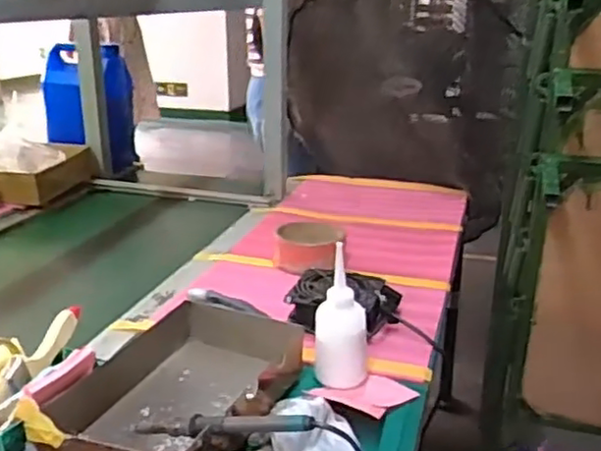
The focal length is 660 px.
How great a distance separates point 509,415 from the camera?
1153mm

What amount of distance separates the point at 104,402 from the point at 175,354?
12.1 centimetres

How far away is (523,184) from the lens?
101.7 cm

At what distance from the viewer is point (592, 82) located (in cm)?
86.5

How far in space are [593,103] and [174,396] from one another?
2.157 ft

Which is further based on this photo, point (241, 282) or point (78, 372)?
point (241, 282)

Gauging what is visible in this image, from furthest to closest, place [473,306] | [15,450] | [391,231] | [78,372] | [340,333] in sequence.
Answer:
[473,306]
[391,231]
[340,333]
[78,372]
[15,450]

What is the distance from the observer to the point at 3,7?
0.68 meters

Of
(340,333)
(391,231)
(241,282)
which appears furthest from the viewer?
(391,231)

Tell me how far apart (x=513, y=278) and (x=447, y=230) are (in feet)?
0.57

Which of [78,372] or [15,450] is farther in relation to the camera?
[78,372]

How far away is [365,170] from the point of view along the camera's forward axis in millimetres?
1852

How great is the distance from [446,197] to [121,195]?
2.406 feet

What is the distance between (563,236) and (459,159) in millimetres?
673

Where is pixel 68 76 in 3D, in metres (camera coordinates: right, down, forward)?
(-0.536, -0.344, 1.552)

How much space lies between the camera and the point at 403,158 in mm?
1742

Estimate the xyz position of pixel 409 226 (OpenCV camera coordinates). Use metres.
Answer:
(0.205, 0.002, 1.241)

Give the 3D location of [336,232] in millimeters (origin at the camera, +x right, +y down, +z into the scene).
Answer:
(61, 12, 1125)

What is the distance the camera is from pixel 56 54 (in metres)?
1.60

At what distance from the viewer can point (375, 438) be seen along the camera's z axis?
2.272 feet

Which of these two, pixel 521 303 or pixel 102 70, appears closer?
pixel 521 303

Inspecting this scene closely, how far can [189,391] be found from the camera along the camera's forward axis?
74.8cm

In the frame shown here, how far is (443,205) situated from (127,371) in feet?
2.71
